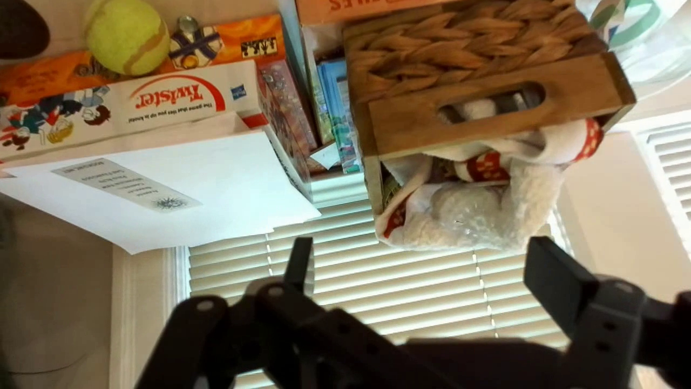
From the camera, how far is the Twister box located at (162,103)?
33.0cm
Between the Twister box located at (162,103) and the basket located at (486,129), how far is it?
25.8cm
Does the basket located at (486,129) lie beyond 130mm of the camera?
Yes
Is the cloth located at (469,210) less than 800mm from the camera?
Yes
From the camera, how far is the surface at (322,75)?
37.2cm
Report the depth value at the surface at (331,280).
59.2cm
